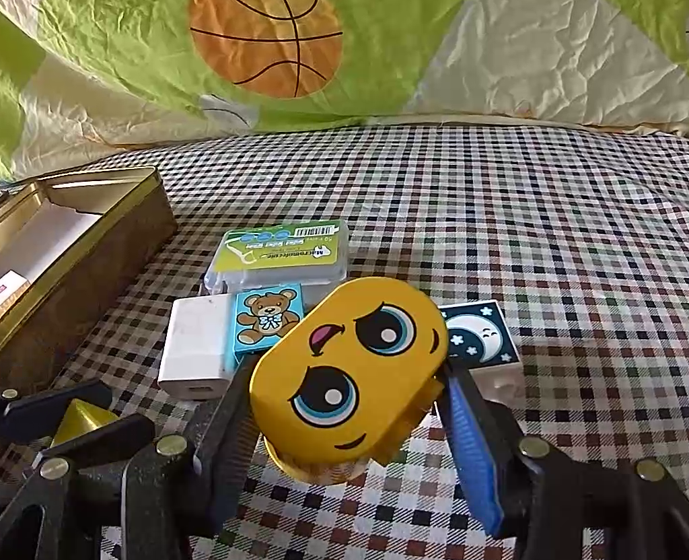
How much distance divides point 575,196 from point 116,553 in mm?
361

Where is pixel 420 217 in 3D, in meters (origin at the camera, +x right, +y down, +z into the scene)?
(0.053, -0.043, 0.280)

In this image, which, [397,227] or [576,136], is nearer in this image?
[397,227]

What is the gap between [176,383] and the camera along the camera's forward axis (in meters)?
0.17

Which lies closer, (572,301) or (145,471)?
(145,471)

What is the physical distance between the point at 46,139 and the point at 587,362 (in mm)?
647

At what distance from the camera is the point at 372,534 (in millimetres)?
127

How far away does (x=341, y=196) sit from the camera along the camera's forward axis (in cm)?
31.5

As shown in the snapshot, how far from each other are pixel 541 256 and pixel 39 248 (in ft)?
1.34

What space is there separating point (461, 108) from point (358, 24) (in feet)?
0.44

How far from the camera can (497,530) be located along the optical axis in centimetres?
6.4

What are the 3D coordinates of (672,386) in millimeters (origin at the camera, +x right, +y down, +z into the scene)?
(156, 53, 147)

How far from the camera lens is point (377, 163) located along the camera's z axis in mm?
353

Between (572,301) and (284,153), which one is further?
(284,153)

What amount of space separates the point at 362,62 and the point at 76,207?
12.47 inches

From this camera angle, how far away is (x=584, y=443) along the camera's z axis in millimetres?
140

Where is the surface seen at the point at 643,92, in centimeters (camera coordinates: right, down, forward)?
(31.9, -19.5, 32.1)

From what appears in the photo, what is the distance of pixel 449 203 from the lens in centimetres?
29.1

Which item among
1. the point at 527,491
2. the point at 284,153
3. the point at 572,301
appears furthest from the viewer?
the point at 284,153

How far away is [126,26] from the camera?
1.110 feet

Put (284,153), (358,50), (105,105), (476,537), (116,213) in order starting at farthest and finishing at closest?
1. (105,105)
2. (284,153)
3. (358,50)
4. (116,213)
5. (476,537)

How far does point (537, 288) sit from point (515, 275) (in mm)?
16

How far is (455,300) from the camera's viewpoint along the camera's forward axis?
0.706 feet
